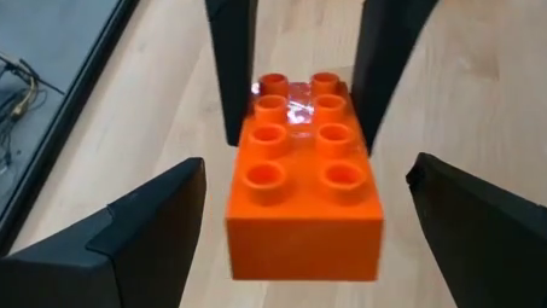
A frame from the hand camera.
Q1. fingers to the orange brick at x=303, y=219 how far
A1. 0.024 meters

